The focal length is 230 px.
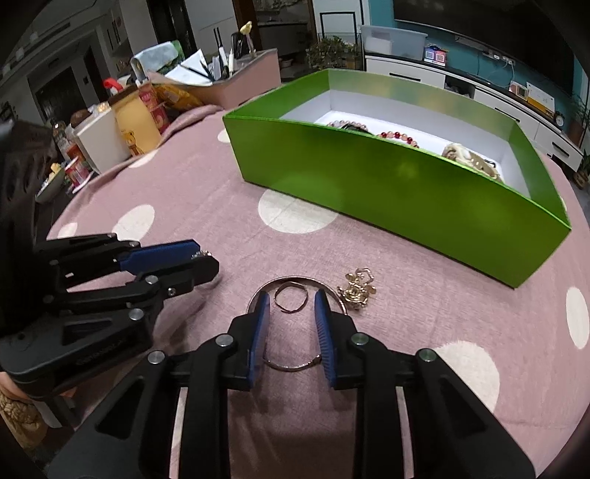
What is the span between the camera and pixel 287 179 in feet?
0.606

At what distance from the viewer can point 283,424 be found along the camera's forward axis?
0.093 m

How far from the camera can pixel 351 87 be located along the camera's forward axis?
0.263 m

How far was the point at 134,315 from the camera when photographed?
75 millimetres

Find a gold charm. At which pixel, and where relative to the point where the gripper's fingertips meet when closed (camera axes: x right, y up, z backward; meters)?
(356, 290), offset (0.035, 0.008, 0.008)

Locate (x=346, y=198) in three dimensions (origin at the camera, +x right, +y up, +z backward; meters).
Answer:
(0.040, 0.030, -0.162)

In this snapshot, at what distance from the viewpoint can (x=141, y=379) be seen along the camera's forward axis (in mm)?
52

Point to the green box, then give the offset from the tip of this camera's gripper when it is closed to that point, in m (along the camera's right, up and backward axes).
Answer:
(387, 184), offset (0.059, 0.071, -0.001)

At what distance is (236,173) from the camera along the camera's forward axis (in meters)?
0.238

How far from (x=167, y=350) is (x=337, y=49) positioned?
204.2cm

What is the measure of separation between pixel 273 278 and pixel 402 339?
93 mm

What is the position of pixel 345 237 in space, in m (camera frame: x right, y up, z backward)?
(0.040, 0.002, -0.166)

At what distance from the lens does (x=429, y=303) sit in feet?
0.406

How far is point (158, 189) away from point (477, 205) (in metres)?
0.317

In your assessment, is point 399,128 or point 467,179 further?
point 399,128

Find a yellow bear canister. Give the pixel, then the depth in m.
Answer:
(136, 125), 0.295 m

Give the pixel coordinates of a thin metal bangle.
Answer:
(291,364)

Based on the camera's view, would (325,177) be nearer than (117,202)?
Yes

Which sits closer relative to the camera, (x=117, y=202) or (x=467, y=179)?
(x=467, y=179)

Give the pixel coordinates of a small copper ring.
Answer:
(291, 296)

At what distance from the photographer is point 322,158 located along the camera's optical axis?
0.146 meters

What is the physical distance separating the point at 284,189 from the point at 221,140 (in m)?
0.173
